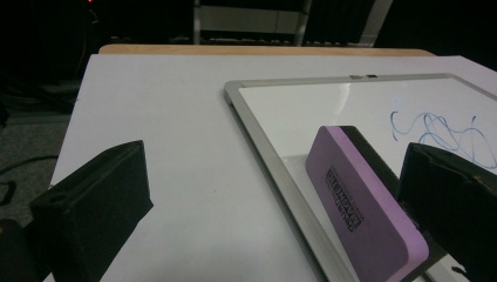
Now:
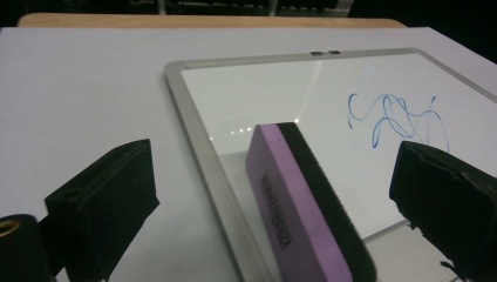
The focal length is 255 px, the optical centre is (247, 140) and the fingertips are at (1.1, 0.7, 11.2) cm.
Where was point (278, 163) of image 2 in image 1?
[346, 155]
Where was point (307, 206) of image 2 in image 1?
[377, 187]
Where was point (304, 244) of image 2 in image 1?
[378, 219]
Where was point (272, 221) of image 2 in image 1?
[339, 209]
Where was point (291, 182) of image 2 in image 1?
[360, 170]
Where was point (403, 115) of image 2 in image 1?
[445, 131]
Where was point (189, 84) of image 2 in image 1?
[247, 99]
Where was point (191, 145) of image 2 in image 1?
[256, 148]
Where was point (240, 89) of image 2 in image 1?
[291, 105]
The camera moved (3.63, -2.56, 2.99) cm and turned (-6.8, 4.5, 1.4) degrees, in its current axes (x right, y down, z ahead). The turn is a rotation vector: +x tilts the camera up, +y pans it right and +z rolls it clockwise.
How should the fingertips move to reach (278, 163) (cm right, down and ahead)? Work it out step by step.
Match in image 1: (346, 155)
Lens distortion: small
Without the rotation = (346, 155) rotated by (6.8, -4.5, -1.4) degrees = (324, 123)
Shift in x = 324 − 278 = 46 px
Pixels from centre = 324 − 247 = 77 px
Depth = (focal length × move right − pixels from centre × move ahead) / shift = (255 × 3.63 − 77 × 2.99) / 46 = (925.65 − 230.23) / 46 = 695.42 / 46 = 15.1 cm
Right of the camera = (x − centre x) × depth / focal length = (278 − 247) × 15.1 / 255 = 1.8 cm
Down from the camera = (y − centre y) × depth / focal length = (163 − 140) × 15.1 / 255 = 1.4 cm
From the fingertips = (right, down, depth) − fingertips = (1.8, 1.4, 15.1) − (1.1, 0.7, 11.2) = (0.7, 0.7, 3.9) cm
Is that point where the fingertips would close? no
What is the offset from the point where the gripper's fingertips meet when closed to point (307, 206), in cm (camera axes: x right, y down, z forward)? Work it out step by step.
Match in image 1: (377, 187)
Lens distortion: small
Without the rotation = (377, 187) rotated by (6.8, -4.5, -1.4) degrees = (352, 152)
Shift in y = 152 − 206 = -54 px
Pixels from centre = 152 − 140 = 12 px
Depth = (focal length × move down − pixels from centre × move ahead) / shift = (255 × (-2.56) − 12 × 2.99) / (-54) = (-652.8 − 35.88) / (-54) = -688.68 / (-54) = 12.8 cm
Right of the camera = (x − centre x) × depth / focal length = (307 − 247) × 12.8 / 255 = 3.0 cm
Down from the camera = (y − centre y) × depth / focal length = (206 − 140) × 12.8 / 255 = 3.3 cm
From the fingertips = (right, down, depth) − fingertips = (3.0, 3.3, 12.8) − (1.1, 0.7, 11.2) = (1.9, 2.6, 1.6) cm
Is that point where the fingertips would close? no
